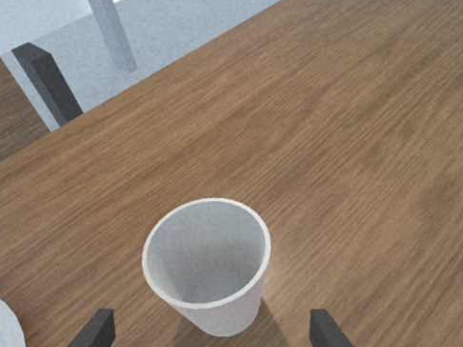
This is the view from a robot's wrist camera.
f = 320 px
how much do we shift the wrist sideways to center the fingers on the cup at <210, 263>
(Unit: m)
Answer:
0.005 m to the left
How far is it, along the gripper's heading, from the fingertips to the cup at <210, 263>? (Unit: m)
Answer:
Around 0.160 m
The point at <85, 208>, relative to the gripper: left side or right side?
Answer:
Left
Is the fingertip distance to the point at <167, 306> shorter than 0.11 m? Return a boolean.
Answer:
False
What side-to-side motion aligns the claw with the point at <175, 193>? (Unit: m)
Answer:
0.048 m to the left
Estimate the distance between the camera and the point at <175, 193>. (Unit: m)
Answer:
Around 0.366 m
